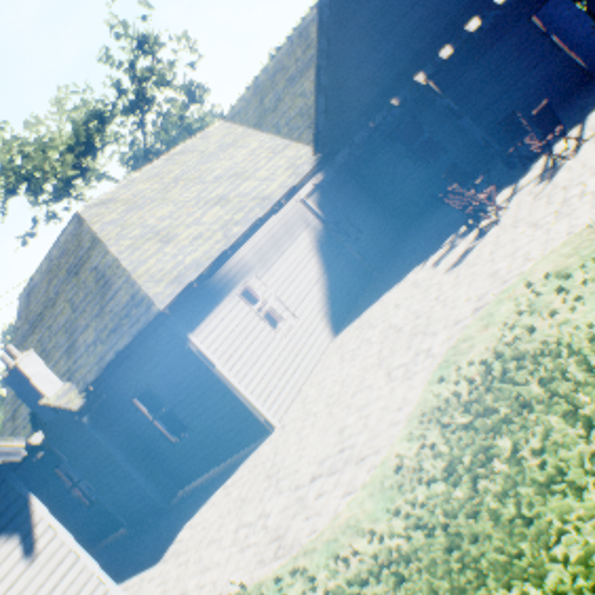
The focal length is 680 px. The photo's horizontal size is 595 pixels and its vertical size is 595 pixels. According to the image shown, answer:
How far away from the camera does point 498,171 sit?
709 inches

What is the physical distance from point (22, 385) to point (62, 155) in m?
25.8

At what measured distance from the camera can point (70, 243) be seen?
67.5ft

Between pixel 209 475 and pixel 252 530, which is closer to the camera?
pixel 252 530

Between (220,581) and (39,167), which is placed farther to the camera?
(39,167)

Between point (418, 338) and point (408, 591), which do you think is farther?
point (418, 338)

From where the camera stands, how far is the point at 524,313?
9.41m

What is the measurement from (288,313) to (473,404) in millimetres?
8862

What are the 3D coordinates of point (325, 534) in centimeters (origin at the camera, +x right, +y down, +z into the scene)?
(26, 280, 863)

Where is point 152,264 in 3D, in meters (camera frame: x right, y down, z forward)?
(-3.57, -0.85, 16.06)

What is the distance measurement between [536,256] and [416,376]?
255 centimetres

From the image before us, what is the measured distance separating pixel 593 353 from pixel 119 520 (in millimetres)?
15349

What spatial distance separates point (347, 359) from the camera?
14666 mm

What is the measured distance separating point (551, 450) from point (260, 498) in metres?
6.29

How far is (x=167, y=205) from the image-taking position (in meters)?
19.8

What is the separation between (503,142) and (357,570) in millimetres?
15336

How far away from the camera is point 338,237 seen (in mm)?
19731

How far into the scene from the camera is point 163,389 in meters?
15.5

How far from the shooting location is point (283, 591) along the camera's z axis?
27.2ft

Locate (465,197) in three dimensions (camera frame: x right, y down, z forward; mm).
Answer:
(3243, -2097, 14075)

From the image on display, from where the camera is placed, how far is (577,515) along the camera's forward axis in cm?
544

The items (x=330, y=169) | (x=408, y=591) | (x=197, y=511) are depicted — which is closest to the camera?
(x=408, y=591)

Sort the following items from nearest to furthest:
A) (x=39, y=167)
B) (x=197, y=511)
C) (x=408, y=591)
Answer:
(x=408, y=591) < (x=197, y=511) < (x=39, y=167)
